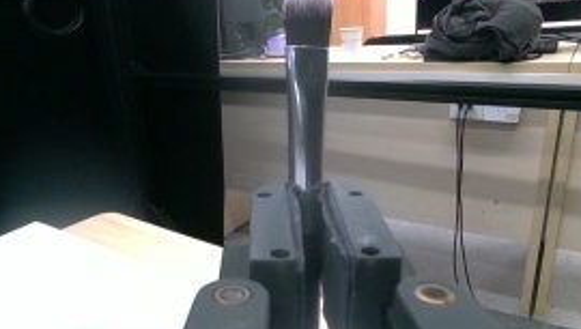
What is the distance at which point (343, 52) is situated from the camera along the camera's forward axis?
1.722 metres

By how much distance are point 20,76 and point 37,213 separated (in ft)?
1.322

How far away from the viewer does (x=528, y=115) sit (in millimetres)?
1228

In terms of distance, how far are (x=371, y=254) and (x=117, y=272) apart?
1.366 ft

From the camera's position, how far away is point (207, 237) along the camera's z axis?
150.7 cm

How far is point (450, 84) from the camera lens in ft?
3.085

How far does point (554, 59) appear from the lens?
1216mm

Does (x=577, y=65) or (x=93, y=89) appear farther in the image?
(x=93, y=89)

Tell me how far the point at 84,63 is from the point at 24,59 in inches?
7.86

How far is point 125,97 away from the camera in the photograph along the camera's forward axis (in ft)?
4.773

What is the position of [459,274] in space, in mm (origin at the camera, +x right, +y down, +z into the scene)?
(542, 355, 1515)

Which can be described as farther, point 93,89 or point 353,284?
point 93,89

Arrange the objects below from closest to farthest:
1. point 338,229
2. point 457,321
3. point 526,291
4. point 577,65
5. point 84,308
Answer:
1. point 457,321
2. point 338,229
3. point 84,308
4. point 577,65
5. point 526,291

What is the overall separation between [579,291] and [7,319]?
1.519 metres

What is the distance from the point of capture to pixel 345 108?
1.497 metres

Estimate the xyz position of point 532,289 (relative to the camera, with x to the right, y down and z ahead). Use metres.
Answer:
(0.711, 0.369, 1.390)

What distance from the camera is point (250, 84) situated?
1216mm

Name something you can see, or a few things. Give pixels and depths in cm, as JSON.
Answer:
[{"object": "brush", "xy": [306, 74], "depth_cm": 10.2}]
